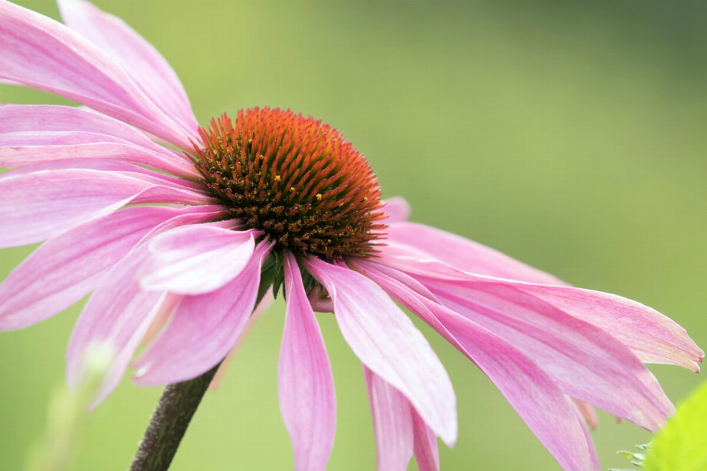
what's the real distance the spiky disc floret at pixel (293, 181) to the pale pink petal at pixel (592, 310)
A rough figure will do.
5cm
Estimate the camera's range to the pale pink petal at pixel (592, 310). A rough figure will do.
17cm
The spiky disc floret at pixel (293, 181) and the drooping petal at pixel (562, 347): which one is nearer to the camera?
the drooping petal
